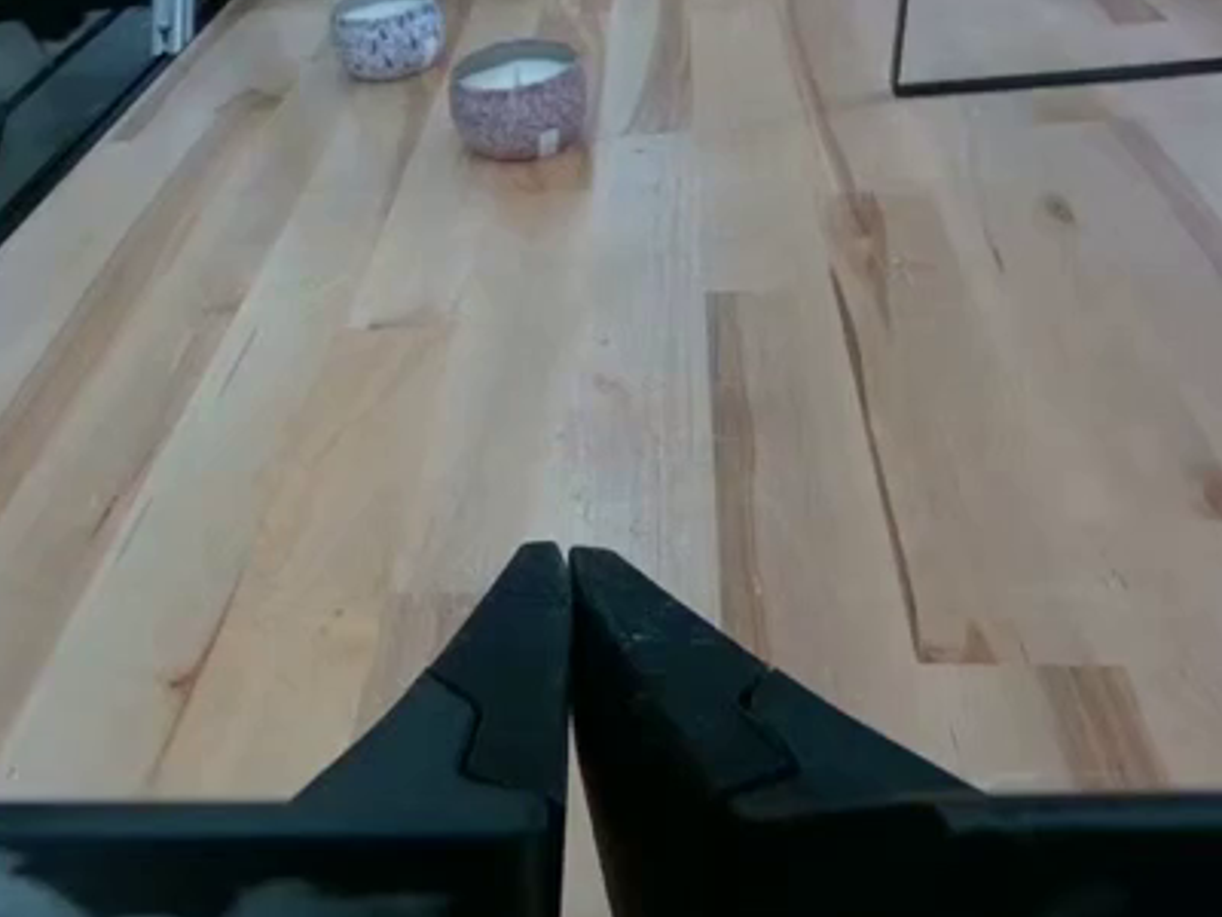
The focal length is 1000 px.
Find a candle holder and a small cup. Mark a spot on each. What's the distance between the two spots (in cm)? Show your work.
Candle holder: pixel (517, 93), depth ~ 42.5 cm
Small cup: pixel (389, 25), depth ~ 52.8 cm
Gap across the image ~ 9.6 cm
Depth gap = 52.8 - 42.5 = 10.3 cm
Distance = sqrt(gap across the image**2 + depth gap**2) = sqrt(9.6**2 + 10.3**2) = 14.1 cm
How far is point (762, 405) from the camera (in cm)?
30.5
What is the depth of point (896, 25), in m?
0.502
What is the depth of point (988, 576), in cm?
24.5
